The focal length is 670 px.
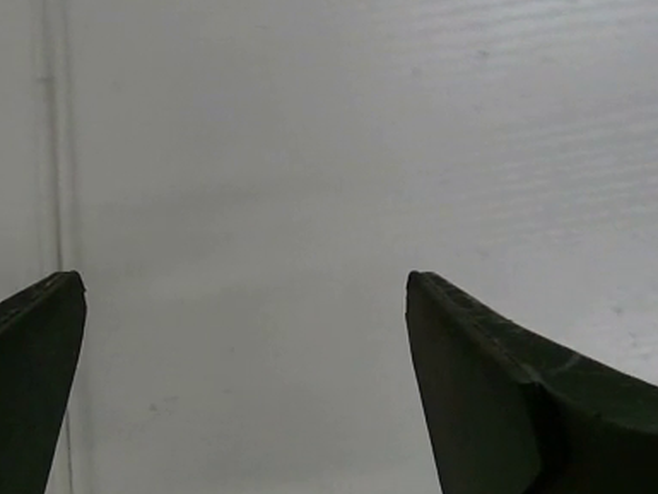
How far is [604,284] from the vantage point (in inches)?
9.47

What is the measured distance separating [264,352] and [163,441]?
2.20 inches

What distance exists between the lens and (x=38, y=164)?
0.791 ft

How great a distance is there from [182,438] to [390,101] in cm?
15.0

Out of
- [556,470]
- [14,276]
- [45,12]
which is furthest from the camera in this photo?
[14,276]

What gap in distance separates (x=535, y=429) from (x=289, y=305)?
17.1 centimetres

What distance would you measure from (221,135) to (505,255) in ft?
0.355

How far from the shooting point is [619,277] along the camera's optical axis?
0.787 feet

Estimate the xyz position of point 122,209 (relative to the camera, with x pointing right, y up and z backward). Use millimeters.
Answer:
(-77, 14, -243)

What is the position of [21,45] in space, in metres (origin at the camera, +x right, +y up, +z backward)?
(-0.113, 0.074, -0.232)

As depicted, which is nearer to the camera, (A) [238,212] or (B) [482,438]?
(B) [482,438]

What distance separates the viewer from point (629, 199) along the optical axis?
234 mm

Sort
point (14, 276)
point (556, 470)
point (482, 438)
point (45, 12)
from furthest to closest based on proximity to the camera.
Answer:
point (14, 276), point (45, 12), point (482, 438), point (556, 470)

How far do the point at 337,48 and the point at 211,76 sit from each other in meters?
0.045

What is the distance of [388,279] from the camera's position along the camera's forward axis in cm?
24.4

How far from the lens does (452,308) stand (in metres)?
0.119

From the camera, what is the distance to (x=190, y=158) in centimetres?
23.8

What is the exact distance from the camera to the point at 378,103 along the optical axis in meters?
0.231

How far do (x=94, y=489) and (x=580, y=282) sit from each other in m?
0.203

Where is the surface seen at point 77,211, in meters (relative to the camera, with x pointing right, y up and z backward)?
(-0.095, 0.013, -0.244)

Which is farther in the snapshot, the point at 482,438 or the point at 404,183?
the point at 404,183

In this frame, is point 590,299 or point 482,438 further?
point 590,299

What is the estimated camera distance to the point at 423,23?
225mm
